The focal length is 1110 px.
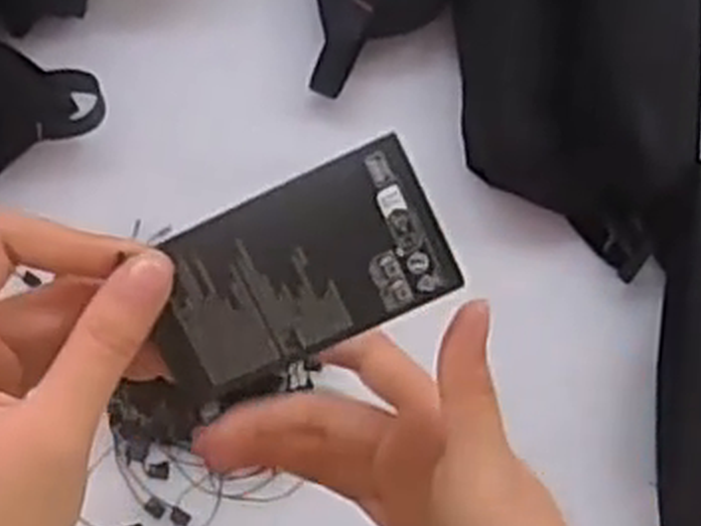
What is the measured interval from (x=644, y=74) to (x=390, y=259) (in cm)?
31.9

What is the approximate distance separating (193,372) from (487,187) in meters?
0.320

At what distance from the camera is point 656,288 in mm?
585

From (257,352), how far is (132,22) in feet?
1.106

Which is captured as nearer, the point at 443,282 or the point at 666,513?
the point at 443,282

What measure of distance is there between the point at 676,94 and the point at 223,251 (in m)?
0.365

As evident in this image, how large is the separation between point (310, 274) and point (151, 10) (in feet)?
1.113

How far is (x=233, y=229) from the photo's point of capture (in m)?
0.315

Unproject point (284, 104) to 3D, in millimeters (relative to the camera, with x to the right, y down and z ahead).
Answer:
(-36, -87, 609)

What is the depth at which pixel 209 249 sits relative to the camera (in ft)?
1.037

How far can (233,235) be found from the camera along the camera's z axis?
0.315 metres

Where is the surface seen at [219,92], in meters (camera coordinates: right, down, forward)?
(-0.072, -0.094, 0.609)

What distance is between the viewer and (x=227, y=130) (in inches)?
23.77

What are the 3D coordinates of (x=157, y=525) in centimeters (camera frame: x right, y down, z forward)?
(-9.7, 13.3, 55.8)

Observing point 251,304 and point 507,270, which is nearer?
point 251,304

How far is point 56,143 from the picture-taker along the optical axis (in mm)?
587

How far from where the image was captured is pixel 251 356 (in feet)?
1.063

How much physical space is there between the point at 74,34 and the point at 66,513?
363mm

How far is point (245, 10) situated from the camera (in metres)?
0.619

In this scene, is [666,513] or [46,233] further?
[666,513]

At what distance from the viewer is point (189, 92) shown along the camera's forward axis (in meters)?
0.606
